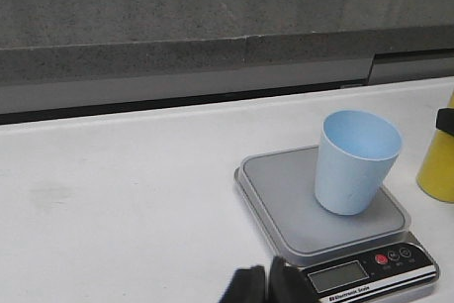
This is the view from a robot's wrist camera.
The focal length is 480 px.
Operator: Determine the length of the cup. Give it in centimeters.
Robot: approximately 10.0 cm
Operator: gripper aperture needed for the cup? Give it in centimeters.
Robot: approximately 6.4 cm
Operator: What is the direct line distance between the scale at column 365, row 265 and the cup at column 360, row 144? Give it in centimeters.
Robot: approximately 11.9 cm
